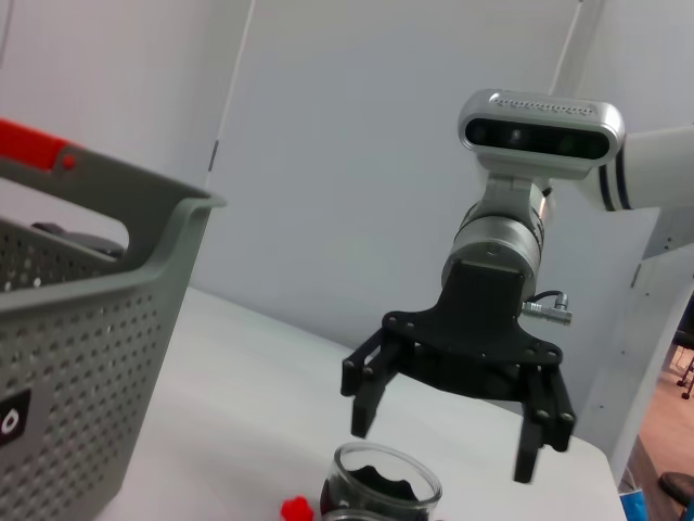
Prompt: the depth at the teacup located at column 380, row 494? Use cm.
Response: 42

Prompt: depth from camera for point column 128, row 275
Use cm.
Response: 30

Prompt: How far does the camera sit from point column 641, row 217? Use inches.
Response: 35

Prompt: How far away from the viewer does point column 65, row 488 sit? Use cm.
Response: 32

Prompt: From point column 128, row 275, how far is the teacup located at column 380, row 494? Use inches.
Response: 9

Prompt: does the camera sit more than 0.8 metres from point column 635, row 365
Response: Yes

